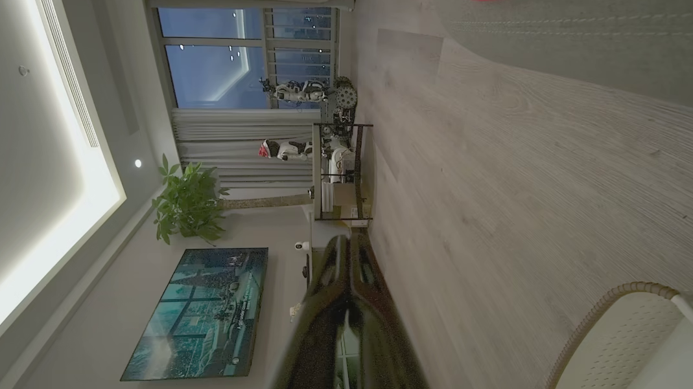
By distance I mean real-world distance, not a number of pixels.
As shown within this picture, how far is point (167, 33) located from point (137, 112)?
0.902 metres

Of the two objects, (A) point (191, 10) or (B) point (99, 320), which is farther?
(A) point (191, 10)

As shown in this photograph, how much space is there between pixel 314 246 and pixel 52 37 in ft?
8.993

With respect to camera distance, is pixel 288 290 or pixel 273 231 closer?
pixel 288 290

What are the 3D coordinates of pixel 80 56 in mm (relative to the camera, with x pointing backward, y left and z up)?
(-2846, 2391, 1243)

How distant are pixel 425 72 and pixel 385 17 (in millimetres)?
847

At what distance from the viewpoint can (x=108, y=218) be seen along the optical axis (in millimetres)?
2993

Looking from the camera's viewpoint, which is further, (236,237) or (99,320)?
(236,237)

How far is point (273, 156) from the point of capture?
11.329ft

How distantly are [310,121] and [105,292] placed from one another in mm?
2443

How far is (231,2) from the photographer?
301.4cm

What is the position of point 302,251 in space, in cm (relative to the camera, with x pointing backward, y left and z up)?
(-280.5, 38.0, -49.9)

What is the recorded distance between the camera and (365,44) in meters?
2.567

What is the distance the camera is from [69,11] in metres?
2.720

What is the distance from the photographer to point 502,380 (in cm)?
84.8

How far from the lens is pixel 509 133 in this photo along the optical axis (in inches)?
30.99

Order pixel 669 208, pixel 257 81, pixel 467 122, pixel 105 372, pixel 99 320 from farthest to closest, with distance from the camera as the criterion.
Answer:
1. pixel 257 81
2. pixel 99 320
3. pixel 105 372
4. pixel 467 122
5. pixel 669 208

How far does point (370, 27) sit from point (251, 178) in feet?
7.103

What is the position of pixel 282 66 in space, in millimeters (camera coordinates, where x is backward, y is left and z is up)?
(-3592, 713, 1416)

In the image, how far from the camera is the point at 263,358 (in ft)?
6.510

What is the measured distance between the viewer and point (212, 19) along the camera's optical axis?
3355 mm

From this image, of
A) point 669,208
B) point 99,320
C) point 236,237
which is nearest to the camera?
point 669,208

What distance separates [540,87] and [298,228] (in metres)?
2.619
